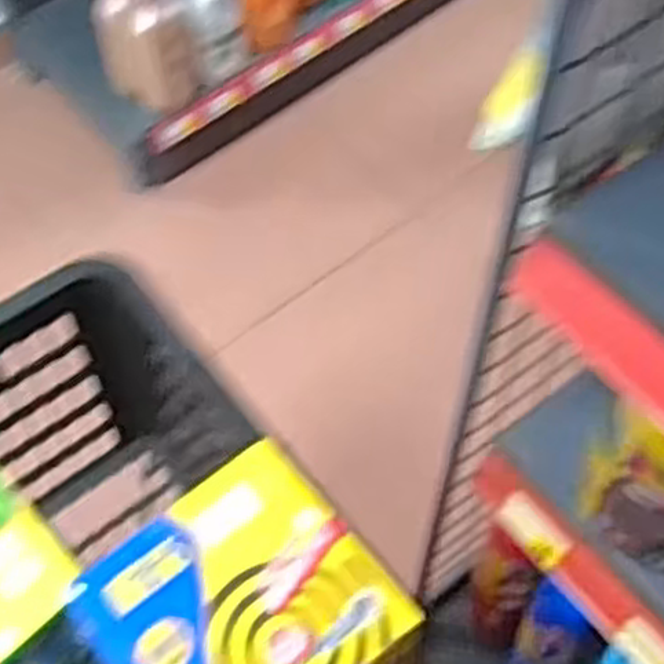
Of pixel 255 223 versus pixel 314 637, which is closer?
pixel 314 637

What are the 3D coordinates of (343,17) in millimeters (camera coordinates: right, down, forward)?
(21, -550, 1703)

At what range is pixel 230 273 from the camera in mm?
1709

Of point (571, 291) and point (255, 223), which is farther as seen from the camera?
point (255, 223)

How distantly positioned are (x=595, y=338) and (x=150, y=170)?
45.34 inches

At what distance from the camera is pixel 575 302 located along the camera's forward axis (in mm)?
615

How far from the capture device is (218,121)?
161.6 centimetres

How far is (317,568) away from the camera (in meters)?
0.54

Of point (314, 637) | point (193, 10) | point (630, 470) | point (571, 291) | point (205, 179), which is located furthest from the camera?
point (205, 179)

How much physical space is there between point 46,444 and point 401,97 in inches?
43.26

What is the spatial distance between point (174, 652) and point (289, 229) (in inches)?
49.91

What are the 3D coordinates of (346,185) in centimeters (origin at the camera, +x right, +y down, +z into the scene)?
(2.6, -26.2, 176.2)

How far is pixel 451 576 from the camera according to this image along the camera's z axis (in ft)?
3.62

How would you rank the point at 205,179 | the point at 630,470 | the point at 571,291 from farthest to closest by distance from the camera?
1. the point at 205,179
2. the point at 630,470
3. the point at 571,291

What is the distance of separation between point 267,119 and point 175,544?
48.86 inches

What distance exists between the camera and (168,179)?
1.65 m

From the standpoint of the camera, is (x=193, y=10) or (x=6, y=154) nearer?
(x=193, y=10)

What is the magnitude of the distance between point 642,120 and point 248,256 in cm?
115.2

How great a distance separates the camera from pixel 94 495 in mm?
912

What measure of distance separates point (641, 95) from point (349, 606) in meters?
0.34

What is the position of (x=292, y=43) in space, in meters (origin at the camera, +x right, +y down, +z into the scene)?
(-0.067, -0.495, 1.673)

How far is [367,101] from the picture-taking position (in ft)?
5.72

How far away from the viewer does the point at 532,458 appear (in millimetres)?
861
